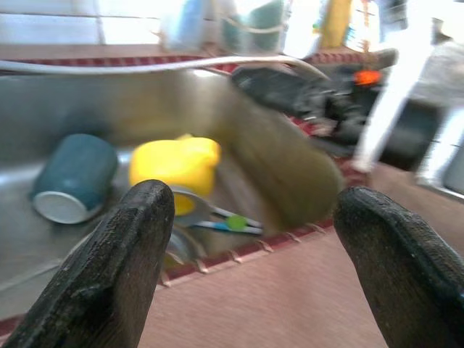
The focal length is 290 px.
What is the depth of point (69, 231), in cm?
35.4
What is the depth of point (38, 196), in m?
0.316
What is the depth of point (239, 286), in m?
0.143
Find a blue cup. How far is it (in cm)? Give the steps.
Location: (71, 186)
Edges: (55, 221), (96, 137)
Size in pixels = √((96 - 55)² + (221 - 137)²) = 93 px
True size ≈ 11.1 cm
Depth = focal length · true size / size in pixels = 290 · 11.1 / 93 = 34.6 cm
